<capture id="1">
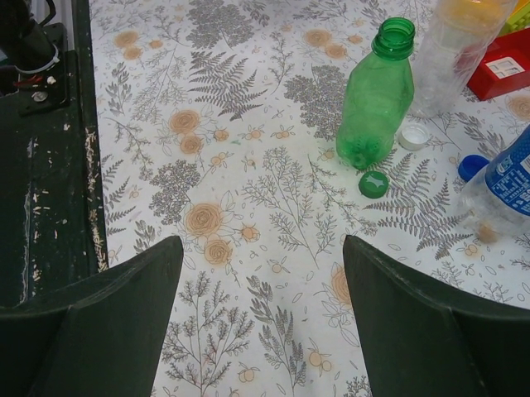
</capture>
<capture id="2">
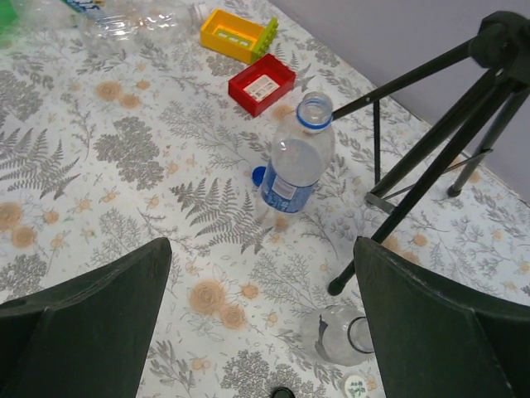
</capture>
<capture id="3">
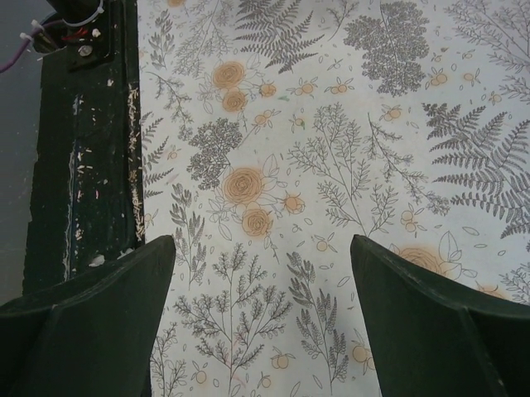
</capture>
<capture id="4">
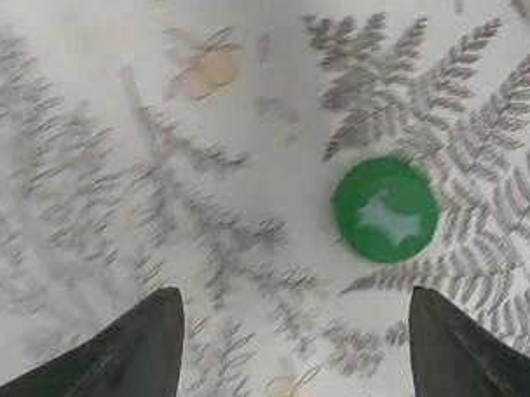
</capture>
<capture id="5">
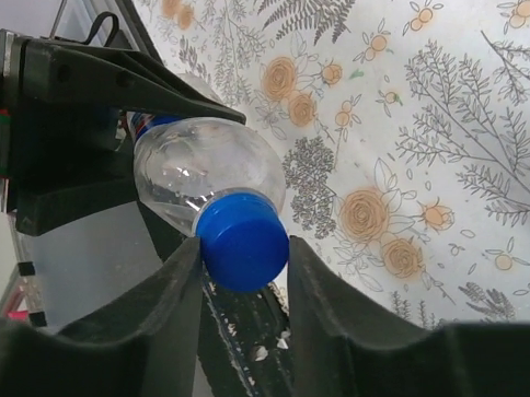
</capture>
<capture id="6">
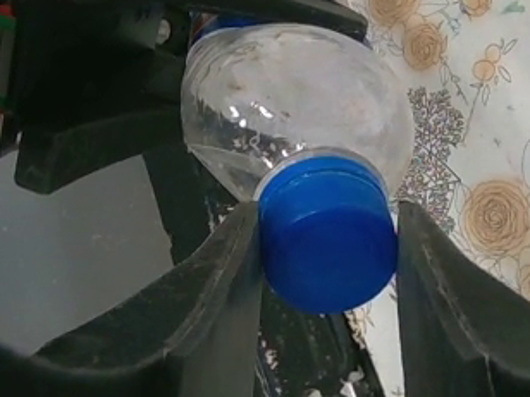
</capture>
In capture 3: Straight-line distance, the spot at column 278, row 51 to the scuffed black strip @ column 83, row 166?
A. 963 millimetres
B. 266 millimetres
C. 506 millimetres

B

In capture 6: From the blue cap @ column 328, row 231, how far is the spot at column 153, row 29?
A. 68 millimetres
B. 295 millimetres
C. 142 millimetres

C

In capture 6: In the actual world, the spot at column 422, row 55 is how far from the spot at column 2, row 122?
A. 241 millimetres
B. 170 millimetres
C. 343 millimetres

A

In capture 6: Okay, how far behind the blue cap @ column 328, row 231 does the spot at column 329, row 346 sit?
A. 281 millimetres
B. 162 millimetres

A

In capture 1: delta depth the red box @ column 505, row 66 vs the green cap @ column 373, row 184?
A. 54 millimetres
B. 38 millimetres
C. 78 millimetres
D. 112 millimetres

C

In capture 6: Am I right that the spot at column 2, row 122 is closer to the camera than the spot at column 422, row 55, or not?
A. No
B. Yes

B

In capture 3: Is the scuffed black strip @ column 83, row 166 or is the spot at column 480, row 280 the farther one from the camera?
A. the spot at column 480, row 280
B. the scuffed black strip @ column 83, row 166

B

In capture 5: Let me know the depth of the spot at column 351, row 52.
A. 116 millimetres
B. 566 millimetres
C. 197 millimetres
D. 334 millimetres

D

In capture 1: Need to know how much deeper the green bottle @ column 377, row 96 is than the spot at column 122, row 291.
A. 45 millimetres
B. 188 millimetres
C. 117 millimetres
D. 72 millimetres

B

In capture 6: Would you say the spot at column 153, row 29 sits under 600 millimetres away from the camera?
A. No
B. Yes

B

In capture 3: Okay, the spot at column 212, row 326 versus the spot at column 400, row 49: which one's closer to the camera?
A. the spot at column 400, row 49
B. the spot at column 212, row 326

B

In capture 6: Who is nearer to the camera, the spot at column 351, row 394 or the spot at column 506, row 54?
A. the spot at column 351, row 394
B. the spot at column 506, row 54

B

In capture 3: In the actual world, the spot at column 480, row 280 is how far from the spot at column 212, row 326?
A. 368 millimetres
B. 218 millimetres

B

